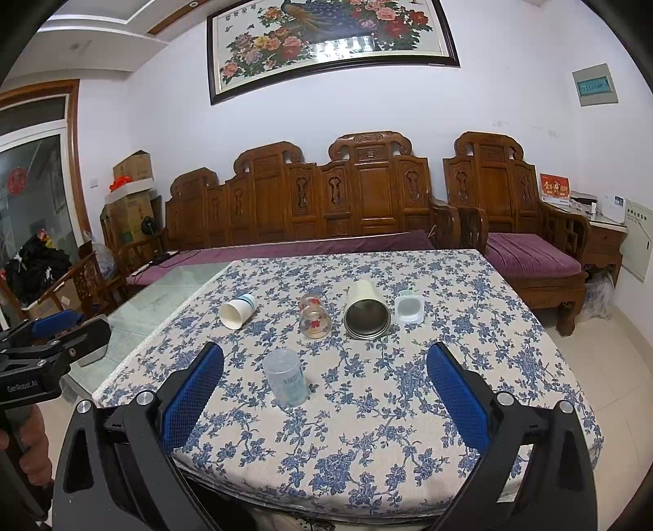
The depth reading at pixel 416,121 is 4.3 feet.
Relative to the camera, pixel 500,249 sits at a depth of 3.2 feet.
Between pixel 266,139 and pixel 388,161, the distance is 2.8 feet.
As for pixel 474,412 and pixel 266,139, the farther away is pixel 266,139.
